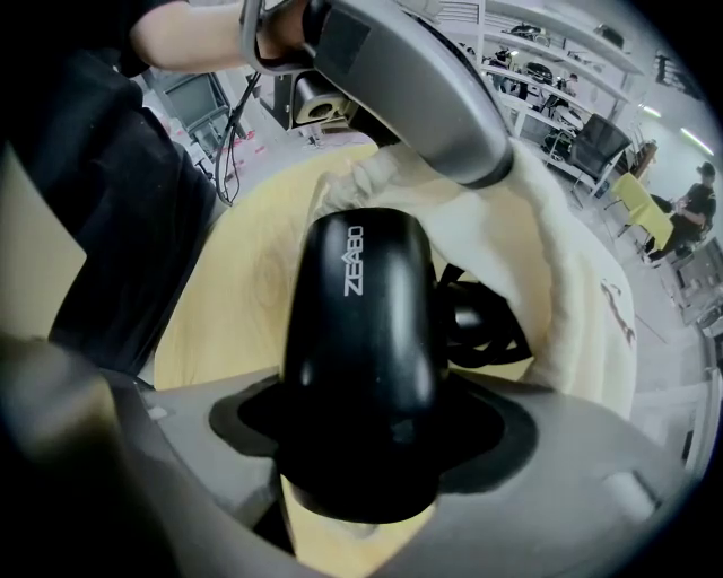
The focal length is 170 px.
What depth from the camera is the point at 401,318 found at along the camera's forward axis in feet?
0.308

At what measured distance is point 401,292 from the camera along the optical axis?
96 millimetres

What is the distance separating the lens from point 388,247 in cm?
10.0

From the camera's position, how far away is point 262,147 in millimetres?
1987

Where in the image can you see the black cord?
(487,323)

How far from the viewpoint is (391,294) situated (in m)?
0.096

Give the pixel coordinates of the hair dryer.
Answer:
(360, 295)

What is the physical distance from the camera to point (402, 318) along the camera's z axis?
0.094 m
